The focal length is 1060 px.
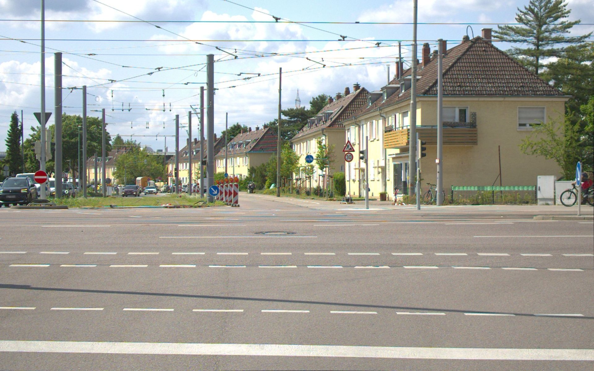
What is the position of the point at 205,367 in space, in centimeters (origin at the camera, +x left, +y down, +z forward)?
(68, 140, 807)

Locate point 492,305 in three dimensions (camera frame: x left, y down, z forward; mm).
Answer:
(-2214, 1376, 11869)

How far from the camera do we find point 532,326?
10.4m

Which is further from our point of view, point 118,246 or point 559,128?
point 559,128

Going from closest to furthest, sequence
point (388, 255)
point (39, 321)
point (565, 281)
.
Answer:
point (39, 321)
point (565, 281)
point (388, 255)

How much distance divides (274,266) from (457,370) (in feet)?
24.0

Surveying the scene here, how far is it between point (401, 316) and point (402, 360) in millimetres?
2306

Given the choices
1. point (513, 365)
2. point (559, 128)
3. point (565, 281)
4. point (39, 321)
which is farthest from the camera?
point (559, 128)

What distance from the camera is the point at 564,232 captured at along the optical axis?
2174 cm

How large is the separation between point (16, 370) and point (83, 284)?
540 cm

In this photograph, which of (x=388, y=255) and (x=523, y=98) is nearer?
(x=388, y=255)

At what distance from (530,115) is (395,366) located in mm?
57230

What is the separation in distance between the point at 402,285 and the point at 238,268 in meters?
2.73

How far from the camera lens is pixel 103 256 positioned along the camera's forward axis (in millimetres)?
16632

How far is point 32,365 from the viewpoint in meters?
8.01

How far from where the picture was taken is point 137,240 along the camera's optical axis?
774 inches

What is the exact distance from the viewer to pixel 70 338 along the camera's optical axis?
9.28m

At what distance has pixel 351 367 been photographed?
816 centimetres

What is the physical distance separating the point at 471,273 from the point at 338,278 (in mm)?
2029

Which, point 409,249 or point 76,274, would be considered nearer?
point 76,274

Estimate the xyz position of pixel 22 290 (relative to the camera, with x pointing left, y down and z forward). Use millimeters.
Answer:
(3221, 1278, 12532)

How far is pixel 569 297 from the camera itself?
1254 centimetres

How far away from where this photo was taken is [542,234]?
2109 centimetres
